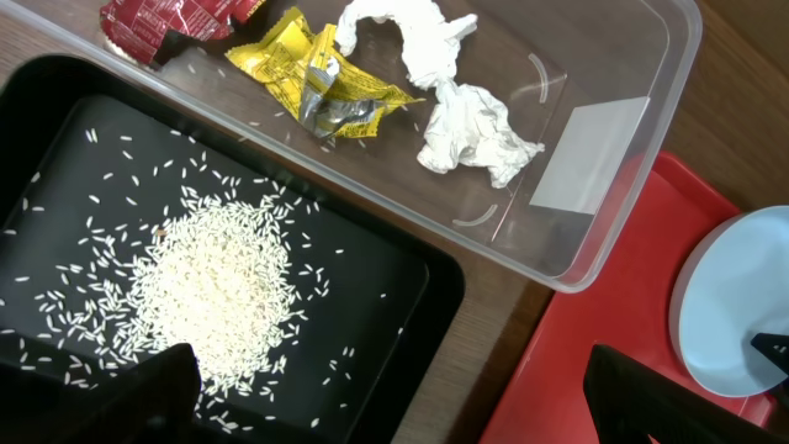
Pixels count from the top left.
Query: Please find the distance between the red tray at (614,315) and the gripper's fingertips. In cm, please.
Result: The gap is 32.8cm.
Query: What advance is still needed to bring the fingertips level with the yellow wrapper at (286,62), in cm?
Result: Roughly 19.4cm.
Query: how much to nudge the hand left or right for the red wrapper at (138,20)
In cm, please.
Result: 13.9cm to the left, roughly.
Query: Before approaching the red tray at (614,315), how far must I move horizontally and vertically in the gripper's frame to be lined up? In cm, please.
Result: The gripper should go 19.5cm to the right and 15.7cm down.
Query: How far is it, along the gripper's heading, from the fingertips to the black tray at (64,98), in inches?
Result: Still 6.2in.
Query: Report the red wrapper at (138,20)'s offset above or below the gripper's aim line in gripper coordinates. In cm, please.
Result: It's 7.7cm up.
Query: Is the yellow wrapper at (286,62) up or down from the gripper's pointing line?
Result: Go up.
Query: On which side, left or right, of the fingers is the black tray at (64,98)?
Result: The black tray at (64,98)? left.
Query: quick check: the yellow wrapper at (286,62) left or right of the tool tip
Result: The answer is left.
